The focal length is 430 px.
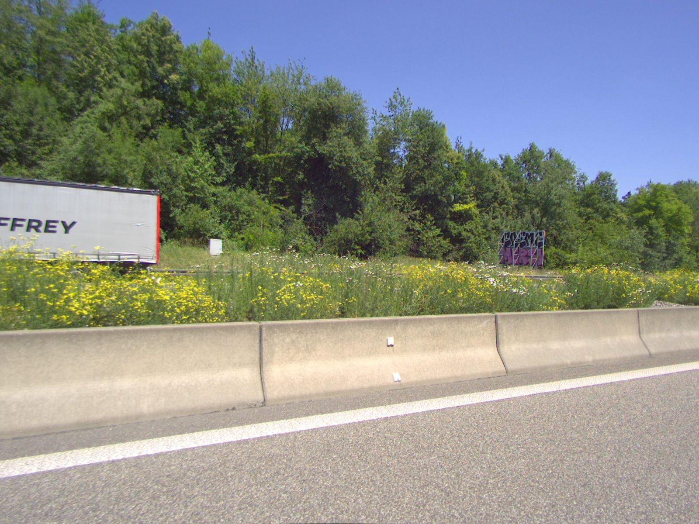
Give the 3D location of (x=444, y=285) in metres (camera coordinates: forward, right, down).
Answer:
(6.75, 1.48, 0.35)

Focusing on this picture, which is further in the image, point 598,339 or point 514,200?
point 514,200

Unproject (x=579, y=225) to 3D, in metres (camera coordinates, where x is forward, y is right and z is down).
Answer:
(57.93, 30.40, -4.66)

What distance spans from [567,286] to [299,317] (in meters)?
6.17

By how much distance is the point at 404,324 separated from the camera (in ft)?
18.3

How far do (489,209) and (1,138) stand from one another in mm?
44714

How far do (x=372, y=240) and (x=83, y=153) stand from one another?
71.6ft

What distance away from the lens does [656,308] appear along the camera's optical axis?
8.41 metres

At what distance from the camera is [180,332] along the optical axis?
167 inches

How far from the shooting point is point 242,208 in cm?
3374

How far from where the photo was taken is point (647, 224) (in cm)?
6198

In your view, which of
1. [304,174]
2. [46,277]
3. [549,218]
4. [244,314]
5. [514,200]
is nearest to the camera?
[46,277]

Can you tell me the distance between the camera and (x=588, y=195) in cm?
6324

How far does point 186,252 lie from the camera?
1838 cm

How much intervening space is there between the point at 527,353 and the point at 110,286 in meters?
5.73

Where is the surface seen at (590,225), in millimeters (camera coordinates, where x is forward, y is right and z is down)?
(59198, 32485, -4769)

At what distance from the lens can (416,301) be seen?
6375mm

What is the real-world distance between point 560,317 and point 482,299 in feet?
4.65

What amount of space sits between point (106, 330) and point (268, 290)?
7.31 ft

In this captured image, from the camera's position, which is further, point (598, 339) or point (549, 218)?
point (549, 218)

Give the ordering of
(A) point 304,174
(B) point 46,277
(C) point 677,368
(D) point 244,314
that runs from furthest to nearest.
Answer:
(A) point 304,174 → (C) point 677,368 → (D) point 244,314 → (B) point 46,277

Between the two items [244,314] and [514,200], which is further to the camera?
[514,200]

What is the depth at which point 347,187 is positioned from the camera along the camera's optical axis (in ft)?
124
